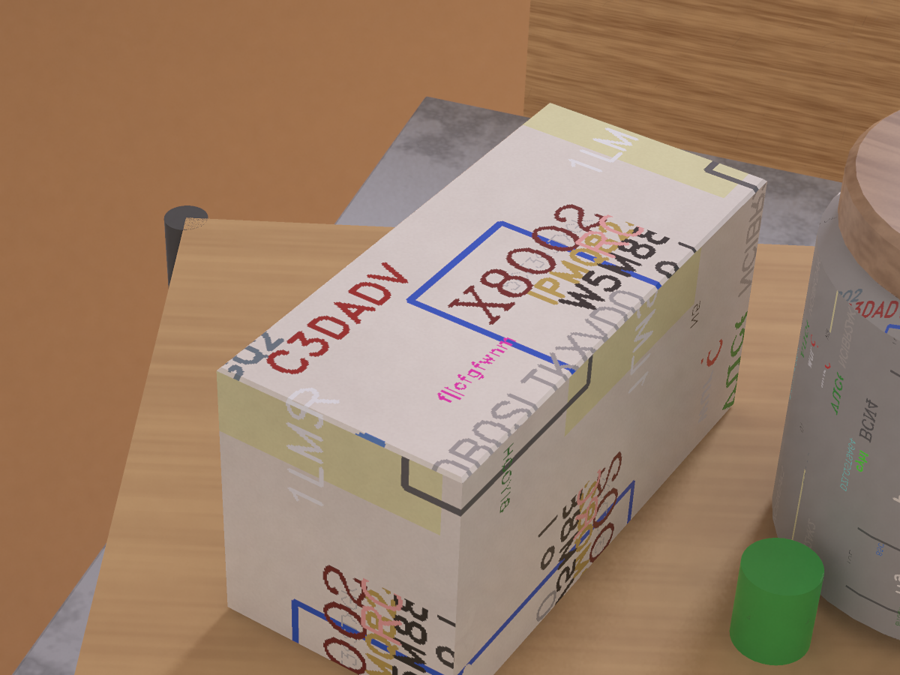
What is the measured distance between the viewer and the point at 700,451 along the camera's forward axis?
53.3 centimetres

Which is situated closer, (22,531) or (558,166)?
(558,166)

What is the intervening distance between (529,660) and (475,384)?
0.075 metres

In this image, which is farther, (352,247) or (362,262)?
(352,247)

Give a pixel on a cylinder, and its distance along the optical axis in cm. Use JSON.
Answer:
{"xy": [776, 601], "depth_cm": 46.0}

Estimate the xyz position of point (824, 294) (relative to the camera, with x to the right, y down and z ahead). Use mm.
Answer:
(83, -10, 451)

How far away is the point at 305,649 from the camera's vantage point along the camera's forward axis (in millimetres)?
472

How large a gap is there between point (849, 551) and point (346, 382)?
4.92 inches

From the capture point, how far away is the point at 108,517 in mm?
1906

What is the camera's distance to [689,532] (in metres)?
0.508

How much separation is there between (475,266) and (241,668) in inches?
4.19

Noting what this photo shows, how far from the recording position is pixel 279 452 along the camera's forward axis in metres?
0.440

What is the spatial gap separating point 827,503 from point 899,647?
1.59 inches

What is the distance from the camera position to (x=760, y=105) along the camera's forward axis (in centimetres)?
141.3

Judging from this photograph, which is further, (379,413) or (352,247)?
(352,247)

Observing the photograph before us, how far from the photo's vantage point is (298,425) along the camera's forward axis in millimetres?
432

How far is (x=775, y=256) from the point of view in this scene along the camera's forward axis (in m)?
0.605

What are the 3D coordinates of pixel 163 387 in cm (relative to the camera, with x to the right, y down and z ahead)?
(-7.7, 1.3, 54.7)
